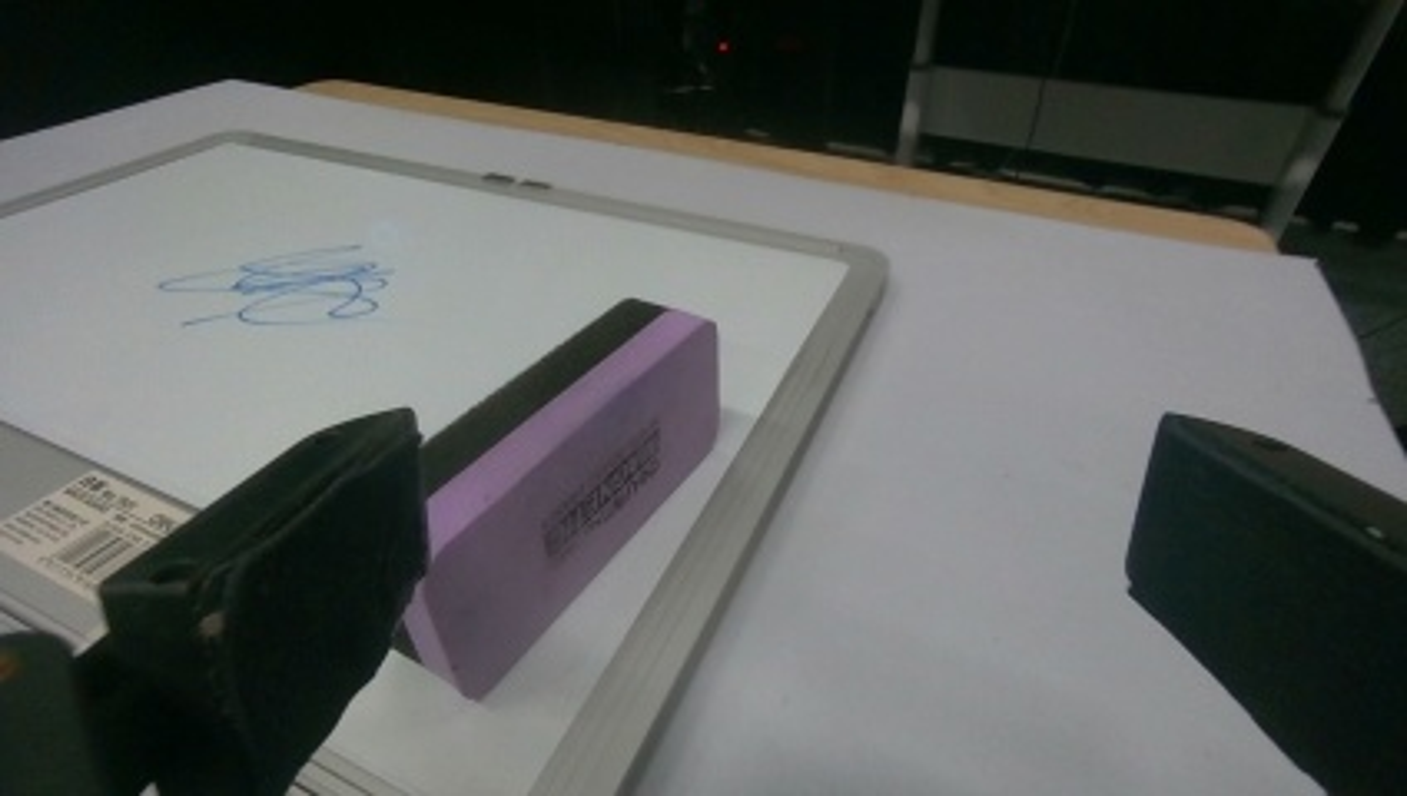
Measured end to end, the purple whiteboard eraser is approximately 10.8 centimetres.
